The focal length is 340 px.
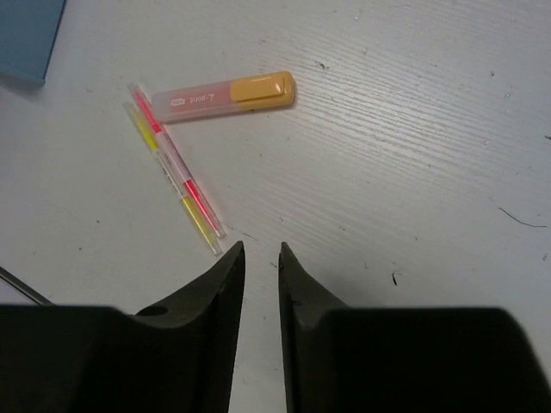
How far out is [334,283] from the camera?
0.247 meters

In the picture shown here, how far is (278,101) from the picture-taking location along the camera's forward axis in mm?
243

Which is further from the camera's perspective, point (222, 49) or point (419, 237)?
point (222, 49)

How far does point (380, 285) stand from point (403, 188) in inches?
2.73

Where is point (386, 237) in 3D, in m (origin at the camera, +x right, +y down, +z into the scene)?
(0.077, 0.018, 0.234)

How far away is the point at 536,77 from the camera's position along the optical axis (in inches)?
7.98

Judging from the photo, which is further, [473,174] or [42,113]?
[42,113]

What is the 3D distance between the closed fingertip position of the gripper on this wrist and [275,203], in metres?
0.111

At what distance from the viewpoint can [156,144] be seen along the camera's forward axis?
28.4 centimetres

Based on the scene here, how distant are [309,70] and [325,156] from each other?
0.210 feet

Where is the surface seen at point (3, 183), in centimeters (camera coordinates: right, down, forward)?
(-28.4, -2.9, 34.7)

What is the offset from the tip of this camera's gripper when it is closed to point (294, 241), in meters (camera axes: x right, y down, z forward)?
(0.020, 0.006, 0.105)

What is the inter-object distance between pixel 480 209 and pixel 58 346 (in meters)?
0.240

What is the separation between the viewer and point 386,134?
0.231 meters

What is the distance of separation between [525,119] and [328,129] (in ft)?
0.400

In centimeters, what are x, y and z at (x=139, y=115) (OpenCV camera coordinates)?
(-11.7, -8.3, 28.9)

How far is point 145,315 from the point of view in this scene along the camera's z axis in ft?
0.243

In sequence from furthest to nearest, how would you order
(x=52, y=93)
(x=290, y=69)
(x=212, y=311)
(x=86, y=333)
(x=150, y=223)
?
(x=52, y=93), (x=150, y=223), (x=290, y=69), (x=212, y=311), (x=86, y=333)

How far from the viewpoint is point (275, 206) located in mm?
258

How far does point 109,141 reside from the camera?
0.302 meters

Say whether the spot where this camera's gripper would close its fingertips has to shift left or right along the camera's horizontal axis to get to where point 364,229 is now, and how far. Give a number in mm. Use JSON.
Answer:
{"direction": "right", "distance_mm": 69}

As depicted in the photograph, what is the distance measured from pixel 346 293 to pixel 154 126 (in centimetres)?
20.5

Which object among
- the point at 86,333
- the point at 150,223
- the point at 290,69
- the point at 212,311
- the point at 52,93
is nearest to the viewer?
the point at 86,333

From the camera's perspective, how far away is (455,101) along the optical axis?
0.217 meters

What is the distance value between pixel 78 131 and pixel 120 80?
0.213 feet

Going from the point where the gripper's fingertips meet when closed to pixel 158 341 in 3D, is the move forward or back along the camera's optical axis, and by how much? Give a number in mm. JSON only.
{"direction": "back", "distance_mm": 104}
